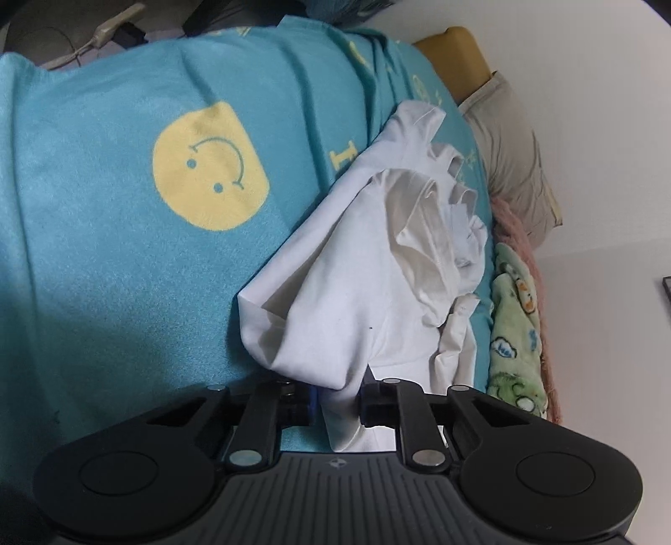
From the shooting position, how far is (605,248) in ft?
3.60

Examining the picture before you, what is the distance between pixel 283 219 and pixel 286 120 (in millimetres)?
87

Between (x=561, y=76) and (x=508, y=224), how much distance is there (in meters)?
0.68

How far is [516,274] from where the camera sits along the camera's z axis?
30.65 inches

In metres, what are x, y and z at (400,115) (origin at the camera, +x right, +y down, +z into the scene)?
(0.075, -0.219, 0.336)

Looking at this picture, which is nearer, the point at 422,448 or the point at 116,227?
the point at 422,448

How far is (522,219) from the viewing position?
3.326 ft

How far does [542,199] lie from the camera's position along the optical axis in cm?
99.0

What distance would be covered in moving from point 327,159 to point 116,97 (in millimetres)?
159

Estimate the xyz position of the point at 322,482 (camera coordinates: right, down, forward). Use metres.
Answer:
(-0.003, 0.037, 0.054)

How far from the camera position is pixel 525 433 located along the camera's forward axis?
0.206 feet

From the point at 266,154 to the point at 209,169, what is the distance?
0.05 metres

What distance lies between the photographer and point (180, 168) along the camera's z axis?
132 millimetres

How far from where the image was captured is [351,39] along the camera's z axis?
1.220 ft

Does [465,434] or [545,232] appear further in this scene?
[545,232]

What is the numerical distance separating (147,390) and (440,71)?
1.13 metres

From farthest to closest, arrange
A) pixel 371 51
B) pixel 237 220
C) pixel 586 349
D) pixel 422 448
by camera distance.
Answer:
pixel 586 349 > pixel 371 51 > pixel 237 220 > pixel 422 448

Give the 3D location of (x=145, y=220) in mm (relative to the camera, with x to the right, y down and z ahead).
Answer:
(-85, -32, 117)

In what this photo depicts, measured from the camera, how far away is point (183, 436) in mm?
63

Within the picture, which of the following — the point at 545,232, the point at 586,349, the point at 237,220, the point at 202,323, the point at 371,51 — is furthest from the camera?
the point at 545,232

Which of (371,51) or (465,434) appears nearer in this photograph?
(465,434)

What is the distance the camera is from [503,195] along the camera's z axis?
972mm

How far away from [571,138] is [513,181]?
398 millimetres
